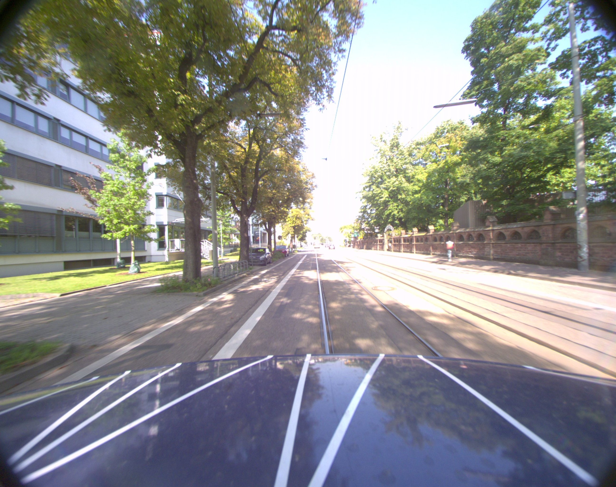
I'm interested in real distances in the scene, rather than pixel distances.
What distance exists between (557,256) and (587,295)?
210 inches

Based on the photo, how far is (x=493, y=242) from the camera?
1353 centimetres

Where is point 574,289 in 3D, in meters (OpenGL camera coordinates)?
(8.68, -1.42, -7.07)

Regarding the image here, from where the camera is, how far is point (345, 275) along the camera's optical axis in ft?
35.7

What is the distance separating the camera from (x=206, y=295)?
24.9 feet

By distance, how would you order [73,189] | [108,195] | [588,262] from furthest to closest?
[73,189] > [108,195] > [588,262]

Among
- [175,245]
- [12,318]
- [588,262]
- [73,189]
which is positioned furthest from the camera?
[175,245]

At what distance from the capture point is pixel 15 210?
9262 mm

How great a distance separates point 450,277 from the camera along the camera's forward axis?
9508mm

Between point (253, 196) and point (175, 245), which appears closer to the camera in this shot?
point (253, 196)

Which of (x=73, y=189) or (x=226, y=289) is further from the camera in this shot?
(x=73, y=189)

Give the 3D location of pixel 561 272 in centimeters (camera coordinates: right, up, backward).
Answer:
(1059, -112, -907)

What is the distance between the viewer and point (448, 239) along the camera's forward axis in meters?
18.5

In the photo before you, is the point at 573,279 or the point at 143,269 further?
the point at 143,269

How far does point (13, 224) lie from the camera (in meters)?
9.54

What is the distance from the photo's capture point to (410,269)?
40.4 feet

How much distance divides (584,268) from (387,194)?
1045 inches

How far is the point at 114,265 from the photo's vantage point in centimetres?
1822

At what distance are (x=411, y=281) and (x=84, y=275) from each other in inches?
706

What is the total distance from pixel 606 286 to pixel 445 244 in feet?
40.0

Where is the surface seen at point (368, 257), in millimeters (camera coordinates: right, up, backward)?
(6292, -1234, -23112)

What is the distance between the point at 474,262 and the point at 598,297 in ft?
27.4

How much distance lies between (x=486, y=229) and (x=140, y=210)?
21.3 m
